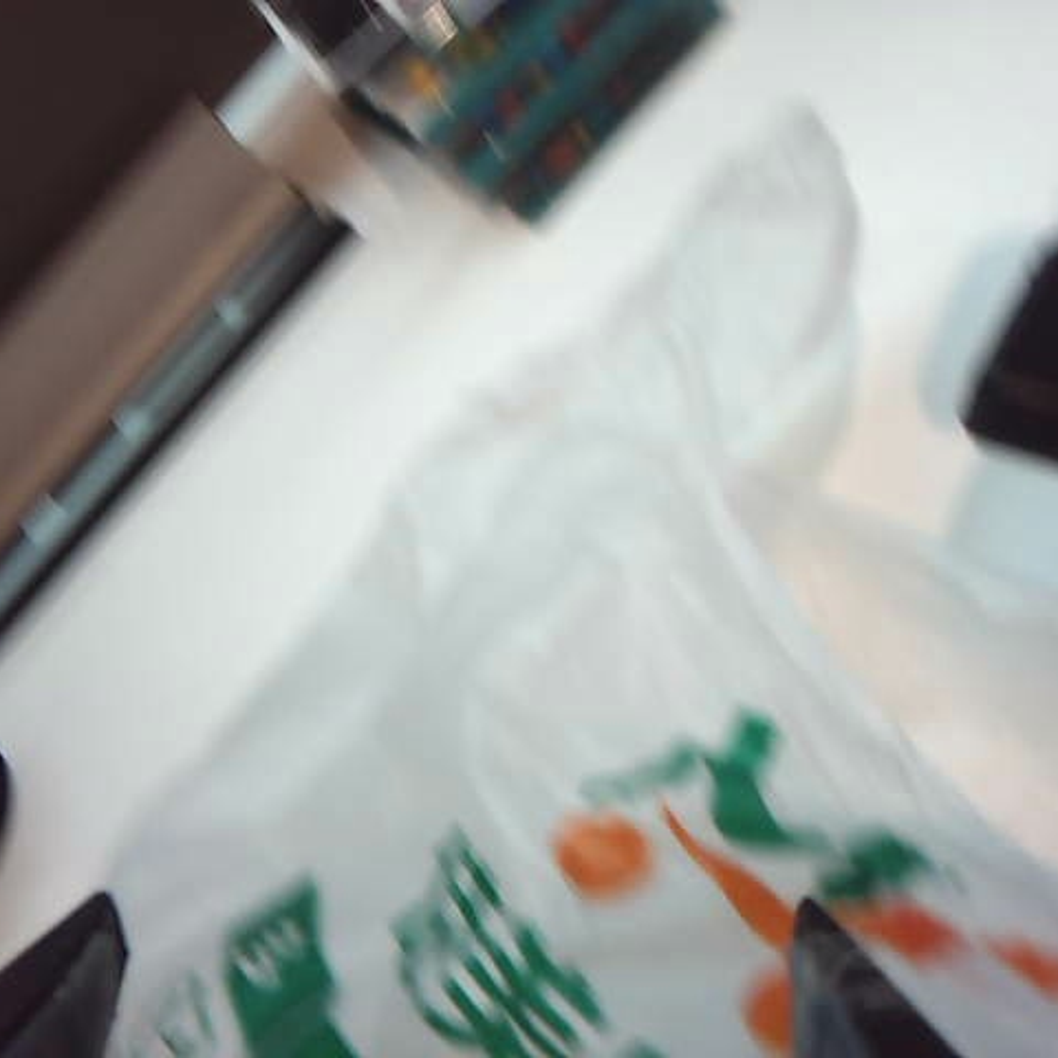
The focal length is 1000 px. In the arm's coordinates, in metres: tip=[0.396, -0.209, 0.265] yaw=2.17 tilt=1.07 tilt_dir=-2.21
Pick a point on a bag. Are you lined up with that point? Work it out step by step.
Bag: pixel (532, 805)
Going straight down, the gripper lands at: (945, 1015)
Gap right in the image ~ -0.117 m
Gap up in the image ~ 0.061 m
Image right, in the arm's axes = (cos(yaw), sin(yaw)) = (cos(2.17), sin(2.17)) = (-0.564, 0.826)
Image up, in the arm's axes = (-sin(yaw), cos(yaw)) = (-0.826, -0.564)
Move = gap right * image right + gap up * image up = -0.117 * (-0.564, 0.826) + 0.061 * (-0.826, -0.564) = (0.016, -0.131) m
Target = tip + move = (0.396, -0.209) + (0.016, -0.131) = (0.412, -0.340) m
Distance to move = sqrt(0.016**2 + (-0.131)**2) = 0.132 m
Lined up (within 0.02 m)? 0.132 >= 0.02, so no
